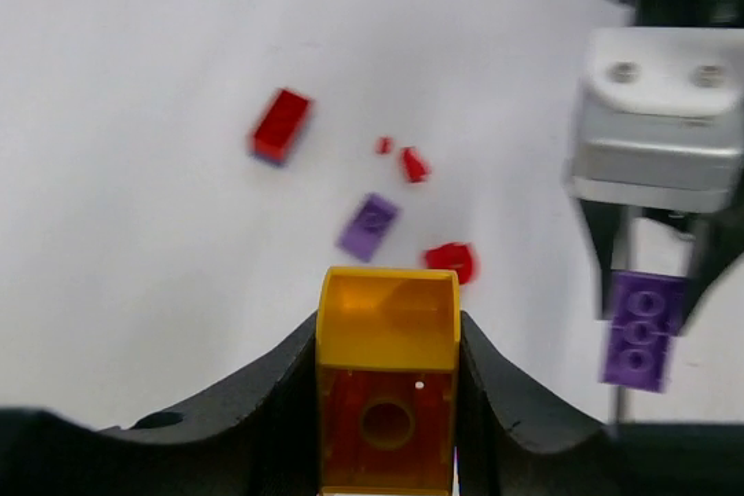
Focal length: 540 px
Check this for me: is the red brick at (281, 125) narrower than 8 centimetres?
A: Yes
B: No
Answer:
A: Yes
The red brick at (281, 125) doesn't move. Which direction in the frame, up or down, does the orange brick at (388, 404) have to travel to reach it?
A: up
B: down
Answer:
A: up
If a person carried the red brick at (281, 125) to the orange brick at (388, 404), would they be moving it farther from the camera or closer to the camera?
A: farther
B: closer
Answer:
B: closer
